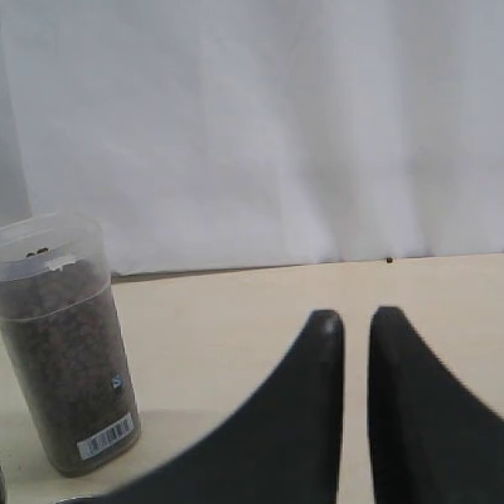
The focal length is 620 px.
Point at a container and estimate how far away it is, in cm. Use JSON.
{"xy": [59, 338], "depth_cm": 40.2}
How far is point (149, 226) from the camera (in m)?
0.72
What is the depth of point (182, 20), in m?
0.64
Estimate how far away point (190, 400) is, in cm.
51.1
